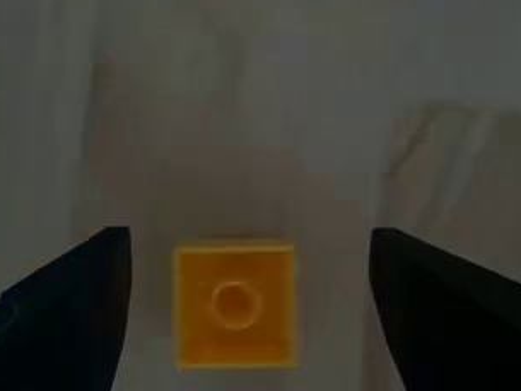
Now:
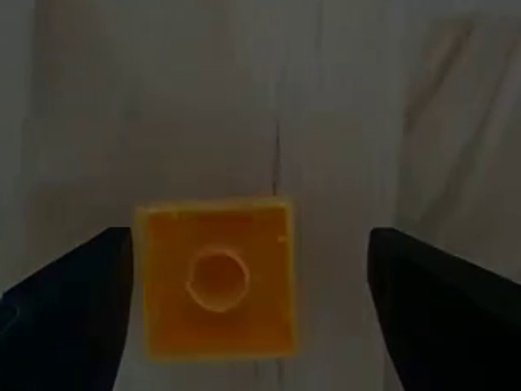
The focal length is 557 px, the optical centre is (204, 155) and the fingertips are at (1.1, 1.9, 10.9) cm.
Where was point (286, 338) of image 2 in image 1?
[285, 354]
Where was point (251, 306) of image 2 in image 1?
[259, 327]
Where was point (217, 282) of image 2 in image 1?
[234, 307]
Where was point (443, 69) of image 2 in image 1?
[411, 144]
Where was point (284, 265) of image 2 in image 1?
[285, 296]
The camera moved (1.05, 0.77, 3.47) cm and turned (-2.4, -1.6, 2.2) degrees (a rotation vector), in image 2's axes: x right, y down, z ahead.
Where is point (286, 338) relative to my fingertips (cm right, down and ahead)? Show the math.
Same point in image 1: (285, 354)
Lens distortion: small
With the camera's turn undone = (285, 354) rotated by (2.4, 1.6, -2.2) degrees = (307, 325)
Disparity in x = 307 - 286 = 21 px
Pixels from centre = 307 - 204 = 103 px
Depth = (focal length * move right - pixels from centre * move ahead) / disparity = (557 * 1.05 - 103 * 3.47) / 21 = (584.85 - 357.41) / 21 = 227.44 / 21 = 10.8 cm
Right of the camera = (x - centre x) * depth / focal length = (286 - 204) * 10.8 / 557 = 1.6 cm
Down from the camera = (y - centre y) * depth / focal length = (338 - 155) * 10.8 / 557 = 3.5 cm
From the fingertips = (right, down, depth) - fingertips = (1.6, 3.5, 10.8) - (1.1, 1.9, 10.9) = (0.5, 1.6, -0.1) cm
Would closing now pinch that exact spot? maybe
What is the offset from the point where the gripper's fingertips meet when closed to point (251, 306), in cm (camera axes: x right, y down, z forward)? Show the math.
Same point in image 1: (259, 327)
Lens distortion: small
With the camera's turn undone = (259, 327) rotated by (2.4, 1.6, -2.2) degrees = (280, 300)
Disparity in x = 280 - 251 = 29 px
Pixels from centre = 280 - 204 = 76 px
Depth = (focal length * move right - pixels from centre * move ahead) / disparity = (557 * 1.05 - 76 * 3.47) / 29 = (584.85 - 263.72) / 29 = 321.13 / 29 = 11.1 cm
Right of the camera = (x - centre x) * depth / focal length = (251 - 204) * 11.1 / 557 = 0.9 cm
Down from the camera = (y - centre y) * depth / focal length = (306 - 155) * 11.1 / 557 = 3.0 cm
From the fingertips = (right, down, depth) - fingertips = (0.9, 3.0, 11.1) - (1.1, 1.9, 10.9) = (-0.2, 1.1, 0.2) cm
Would closing now pinch that exact spot? maybe
